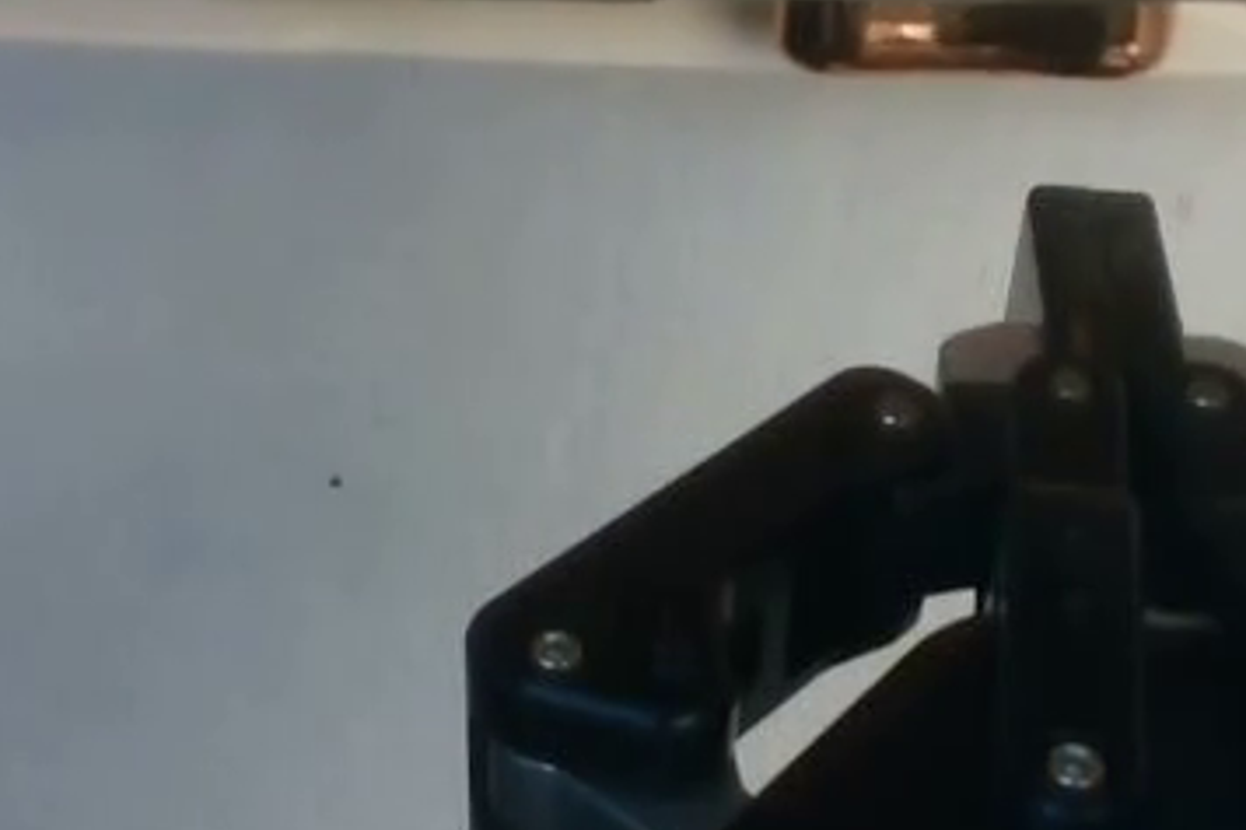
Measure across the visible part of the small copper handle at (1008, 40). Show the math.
True size ≈ 6.9 cm
Endpoints: (782, 40), (1167, 40)
Size in pixels = 1167 - 782 = 385 px
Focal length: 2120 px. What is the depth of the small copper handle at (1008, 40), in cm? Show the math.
Distance from the camera = focal length × true size / size in pixels = 2120 × 6.9 / 385 = 38.0 cm
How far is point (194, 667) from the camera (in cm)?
45.3
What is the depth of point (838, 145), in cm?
40.6
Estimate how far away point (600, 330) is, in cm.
42.1
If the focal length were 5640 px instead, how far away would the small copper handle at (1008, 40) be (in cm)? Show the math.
Distance from the camera = focal length × true size / size in pixels = 5640 × 6.9 / 385 = 101.1 cm
